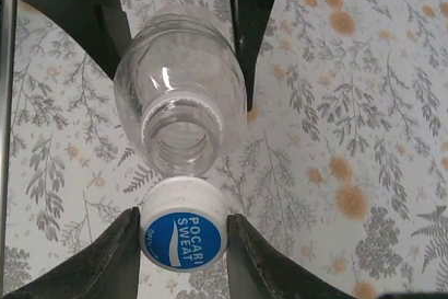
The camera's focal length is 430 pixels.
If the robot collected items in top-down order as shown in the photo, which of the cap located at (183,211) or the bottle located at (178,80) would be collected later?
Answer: the cap
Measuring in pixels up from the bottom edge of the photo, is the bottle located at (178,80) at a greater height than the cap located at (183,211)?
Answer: yes
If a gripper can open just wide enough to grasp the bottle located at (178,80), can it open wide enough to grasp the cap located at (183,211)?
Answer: yes
